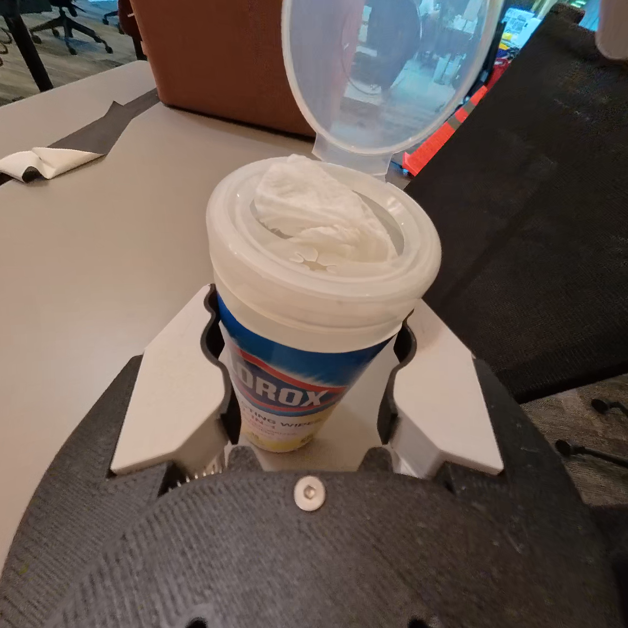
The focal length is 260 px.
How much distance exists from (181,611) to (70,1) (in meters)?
4.854

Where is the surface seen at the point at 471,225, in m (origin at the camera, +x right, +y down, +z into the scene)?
(0.196, -0.111, 0.328)

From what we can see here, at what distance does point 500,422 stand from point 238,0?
0.717 meters

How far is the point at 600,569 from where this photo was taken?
45 millimetres

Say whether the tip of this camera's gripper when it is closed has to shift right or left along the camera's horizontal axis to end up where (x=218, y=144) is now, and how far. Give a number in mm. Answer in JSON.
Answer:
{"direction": "left", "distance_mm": 204}

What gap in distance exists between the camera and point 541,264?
23.4cm

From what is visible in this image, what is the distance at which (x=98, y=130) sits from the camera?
50.6cm

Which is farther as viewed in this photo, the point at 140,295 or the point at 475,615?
the point at 140,295

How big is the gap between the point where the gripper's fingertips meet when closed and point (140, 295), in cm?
25.1

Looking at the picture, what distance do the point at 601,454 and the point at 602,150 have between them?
1.376m

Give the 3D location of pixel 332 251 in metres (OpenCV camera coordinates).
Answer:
(0.006, -0.022, 0.094)

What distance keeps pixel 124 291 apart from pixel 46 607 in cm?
32.3

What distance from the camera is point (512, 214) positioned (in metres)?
0.282

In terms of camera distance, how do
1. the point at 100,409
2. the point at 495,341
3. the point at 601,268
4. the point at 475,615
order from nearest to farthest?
the point at 475,615 → the point at 100,409 → the point at 601,268 → the point at 495,341

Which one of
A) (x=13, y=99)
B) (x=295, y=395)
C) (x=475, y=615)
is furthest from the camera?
(x=13, y=99)

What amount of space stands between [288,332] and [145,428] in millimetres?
44

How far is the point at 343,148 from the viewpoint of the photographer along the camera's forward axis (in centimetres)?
13.1

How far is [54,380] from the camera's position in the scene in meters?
0.235

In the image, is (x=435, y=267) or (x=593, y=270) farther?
(x=593, y=270)

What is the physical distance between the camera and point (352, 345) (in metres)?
0.089

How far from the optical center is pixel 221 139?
22.67 inches

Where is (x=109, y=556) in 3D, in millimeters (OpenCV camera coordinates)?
(-33, 39, 43)

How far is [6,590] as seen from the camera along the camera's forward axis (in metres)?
0.041

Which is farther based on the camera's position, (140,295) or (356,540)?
(140,295)

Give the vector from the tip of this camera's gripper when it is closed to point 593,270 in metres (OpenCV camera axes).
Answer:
(0.210, -0.018, 0.045)

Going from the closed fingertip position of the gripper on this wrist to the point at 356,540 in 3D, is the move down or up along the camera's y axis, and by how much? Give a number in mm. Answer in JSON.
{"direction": "down", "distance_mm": 53}
